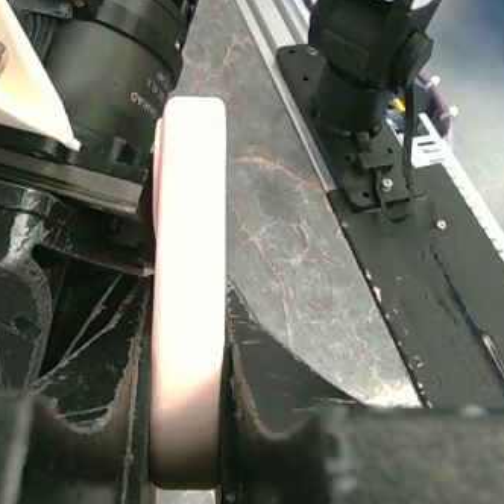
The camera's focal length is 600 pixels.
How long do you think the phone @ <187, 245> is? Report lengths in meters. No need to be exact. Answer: Approximately 0.07 meters.
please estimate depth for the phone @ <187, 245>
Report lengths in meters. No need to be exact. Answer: That's 0.10 meters.
